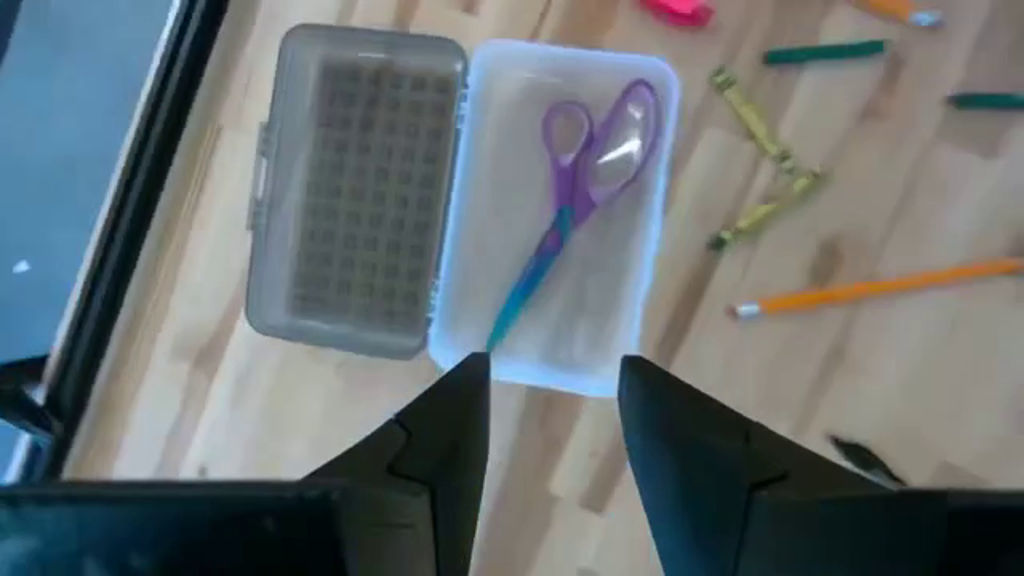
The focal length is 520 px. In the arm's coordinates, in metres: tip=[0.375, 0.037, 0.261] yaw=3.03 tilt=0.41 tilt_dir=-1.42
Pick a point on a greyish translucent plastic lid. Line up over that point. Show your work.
Greyish translucent plastic lid: at (356, 184)
Going straight down, the gripper lands at: (572, 336)
Error right in the picture: about -0.155 m
Error up in the picture: about 0.109 m
Picture right, in the arm's axes = (cos(yaw), sin(yaw)) = (cos(3.03), sin(3.03)) = (-0.994, 0.111)
Picture up, in the arm's axes = (-sin(yaw), cos(yaw)) = (-0.111, -0.994)
Move = error right * picture right + error up * picture up = -0.155 * (-0.994, 0.111) + 0.109 * (-0.111, -0.994) = (0.142, -0.126) m
Target = tip + move = (0.375, 0.037) + (0.142, -0.126) = (0.517, -0.089) m
Length of the move = sqrt(0.142^2 + (-0.126)^2) = 0.190 m
Lined up before moving (within 0.02 m)? 0.190 >= 0.02, so no
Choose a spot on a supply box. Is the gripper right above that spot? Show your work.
Supply box: at (496, 176)
Going straight down, the gripper lands at: (572, 336)
Error right in the picture: about -0.052 m
Error up in the picture: about 0.112 m
Picture right, in the arm's axes = (cos(yaw), sin(yaw)) = (cos(3.03), sin(3.03)) = (-0.994, 0.111)
Picture up, in the arm's axes = (-sin(yaw), cos(yaw)) = (-0.111, -0.994)
Move = error right * picture right + error up * picture up = -0.052 * (-0.994, 0.111) + 0.112 * (-0.111, -0.994) = (0.039, -0.117) m
Target = tip + move = (0.375, 0.037) + (0.039, -0.117) = (0.414, -0.080) m
Length of the move = sqrt(0.039^2 + (-0.117)^2) = 0.123 m
Lined up (within 0.02 m)? 0.123 >= 0.02, so no
